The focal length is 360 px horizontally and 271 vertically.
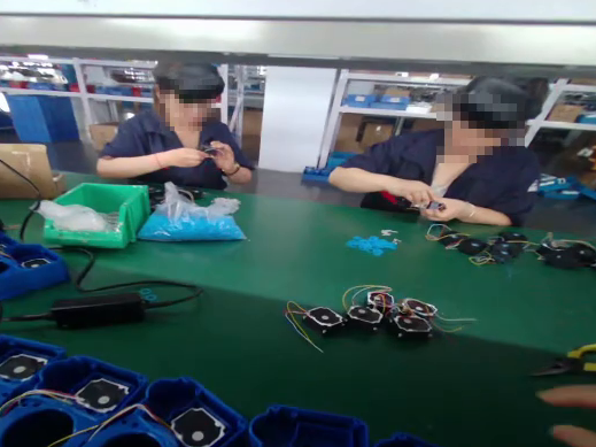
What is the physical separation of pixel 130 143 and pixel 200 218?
1.924 ft

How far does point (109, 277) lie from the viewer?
609mm

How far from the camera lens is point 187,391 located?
0.318 m

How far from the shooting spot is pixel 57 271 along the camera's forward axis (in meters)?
0.557

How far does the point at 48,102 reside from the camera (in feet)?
17.295

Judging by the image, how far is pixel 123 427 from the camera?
263mm

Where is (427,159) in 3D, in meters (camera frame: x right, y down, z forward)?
(0.351, -0.222, 1.114)

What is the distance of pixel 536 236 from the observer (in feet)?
3.226

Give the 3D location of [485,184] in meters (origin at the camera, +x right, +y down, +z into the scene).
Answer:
(0.495, -0.124, 1.078)

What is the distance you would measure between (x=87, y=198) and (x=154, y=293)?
467mm

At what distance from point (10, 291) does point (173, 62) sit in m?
0.859

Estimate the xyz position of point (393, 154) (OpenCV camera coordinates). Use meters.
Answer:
(0.265, -0.251, 1.151)

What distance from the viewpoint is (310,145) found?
13.666 ft

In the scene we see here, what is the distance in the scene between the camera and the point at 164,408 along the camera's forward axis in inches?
11.57

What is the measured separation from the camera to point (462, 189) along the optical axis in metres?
1.100
